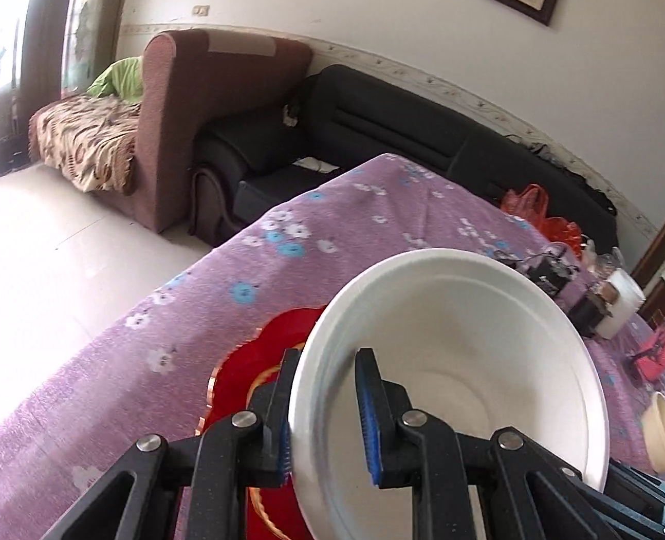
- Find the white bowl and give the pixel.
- 458,340
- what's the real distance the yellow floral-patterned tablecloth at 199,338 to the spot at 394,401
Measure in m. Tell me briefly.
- I don't see a yellow floral-patterned tablecloth.
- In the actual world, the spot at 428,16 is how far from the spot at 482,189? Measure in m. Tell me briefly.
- Around 1.010 m, point to point.
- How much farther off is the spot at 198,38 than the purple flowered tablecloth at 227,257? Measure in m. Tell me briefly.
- Depth difference is 0.564 m.
